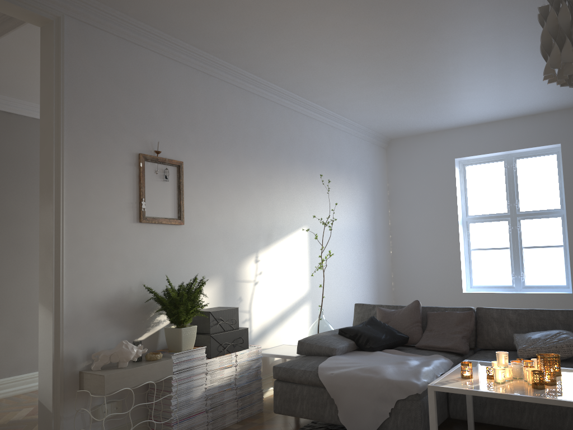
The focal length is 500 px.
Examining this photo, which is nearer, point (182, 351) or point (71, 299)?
point (71, 299)

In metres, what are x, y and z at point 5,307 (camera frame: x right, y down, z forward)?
(-2.61, 0.78, 4.62)

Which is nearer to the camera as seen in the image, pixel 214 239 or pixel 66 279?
pixel 66 279

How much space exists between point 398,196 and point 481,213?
3.58 ft

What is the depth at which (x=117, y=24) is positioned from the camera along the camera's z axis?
3.23 metres

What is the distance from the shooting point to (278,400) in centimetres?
346

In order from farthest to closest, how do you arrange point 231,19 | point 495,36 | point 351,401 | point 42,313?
point 495,36 > point 231,19 > point 351,401 > point 42,313

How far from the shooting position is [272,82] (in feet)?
14.8

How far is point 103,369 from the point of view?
111 inches

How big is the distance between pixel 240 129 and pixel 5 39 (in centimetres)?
184

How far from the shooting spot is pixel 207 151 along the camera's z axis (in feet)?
12.9

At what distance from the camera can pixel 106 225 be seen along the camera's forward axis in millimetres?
3106

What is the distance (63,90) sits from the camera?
2.92 meters

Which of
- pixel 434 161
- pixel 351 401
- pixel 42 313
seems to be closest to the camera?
pixel 42 313

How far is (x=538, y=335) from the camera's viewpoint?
3.41m

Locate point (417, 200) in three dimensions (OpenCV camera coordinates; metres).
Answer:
(1.76, -0.30, 6.64)

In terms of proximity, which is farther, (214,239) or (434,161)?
(434,161)

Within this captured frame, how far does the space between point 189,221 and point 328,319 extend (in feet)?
7.31

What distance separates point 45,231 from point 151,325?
0.93 metres

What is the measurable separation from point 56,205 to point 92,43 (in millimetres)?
1069

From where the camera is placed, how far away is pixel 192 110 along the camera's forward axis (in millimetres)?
3816

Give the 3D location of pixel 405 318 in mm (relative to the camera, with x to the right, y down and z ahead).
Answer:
(991, 795, 4137)

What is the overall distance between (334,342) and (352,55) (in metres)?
2.27
